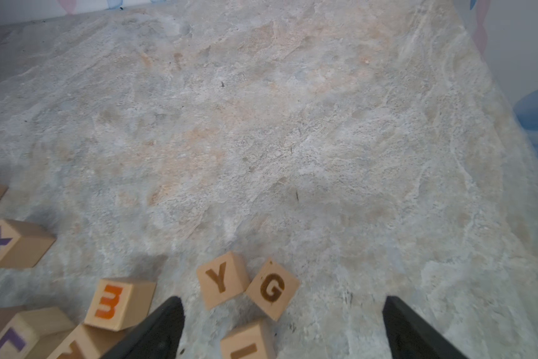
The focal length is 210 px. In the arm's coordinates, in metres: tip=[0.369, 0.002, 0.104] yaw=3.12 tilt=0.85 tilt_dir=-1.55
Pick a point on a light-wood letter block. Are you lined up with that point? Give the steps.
Light-wood letter block: pixel (247, 346)
Spot straight below the gripper: (292, 297)
Gap right in the picture ≈ -0.030 m
Gap up in the picture ≈ -0.028 m
Picture right, in the arm's axes = (cos(yaw), sin(yaw)) = (cos(3.12), sin(3.12)) = (-1.000, 0.022)
Picture up, in the arm's axes = (-sin(yaw), cos(yaw)) = (-0.022, -1.000)
Move = gap right × picture right + gap up × picture up = -0.030 × (-1.000, 0.022) + (-0.028) × (-0.022, -1.000) = (0.031, 0.027) m
New position = tip + move = (0.369, 0.002) + (0.031, 0.027) = (0.400, 0.029) m
Length of the move = √(0.031² + 0.027²) = 0.041 m
Lined up (within 0.02 m)? 0.041 ≥ 0.02, so no
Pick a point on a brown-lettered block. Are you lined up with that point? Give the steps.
Brown-lettered block: pixel (224, 279)
Spot straight below the gripper: (292, 297)
Gap right in the picture ≈ -0.050 m
Gap up in the picture ≈ 0.011 m
Picture right, in the arm's axes = (cos(yaw), sin(yaw)) = (cos(3.12), sin(3.12)) = (-1.000, 0.022)
Picture up, in the arm's axes = (-sin(yaw), cos(yaw)) = (-0.022, -1.000)
Move = gap right × picture right + gap up × picture up = -0.050 × (-1.000, 0.022) + 0.011 × (-0.022, -1.000) = (0.050, -0.012) m
New position = tip + move = (0.369, 0.002) + (0.050, -0.012) = (0.419, -0.010) m
Length of the move = √(0.050² + (-0.012)²) = 0.051 m
Lined up (within 0.02 m)? 0.051 ≥ 0.02, so no
